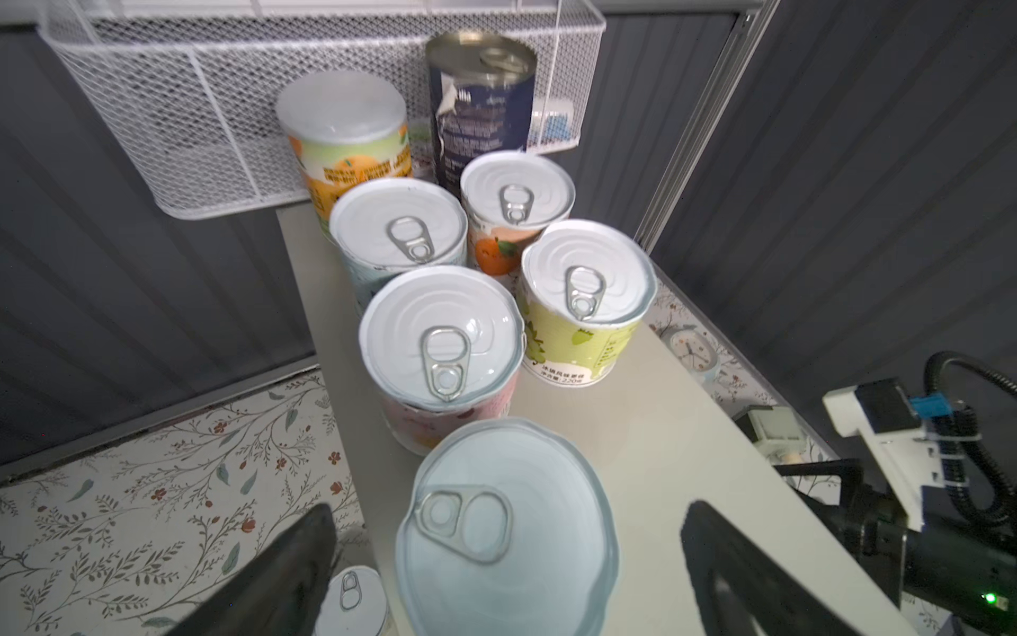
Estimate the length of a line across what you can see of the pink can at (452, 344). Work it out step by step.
Physical size ≈ 7.2 cm
Opposite edges: (375, 383), (519, 312)
Size in the image = sqrt((519 - 375)^2 + (383 - 312)^2) = 161 px
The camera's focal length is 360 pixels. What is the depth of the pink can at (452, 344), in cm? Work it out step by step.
Depth = focal length * physical size / size in the image = 360 * 7.2 / 161 = 16.1 cm
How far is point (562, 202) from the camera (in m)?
0.231
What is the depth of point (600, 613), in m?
0.112
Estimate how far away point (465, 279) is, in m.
0.185
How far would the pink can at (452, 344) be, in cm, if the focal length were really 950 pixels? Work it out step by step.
Depth = focal length * physical size / size in the image = 950 * 7.2 / 161 = 42.5 cm
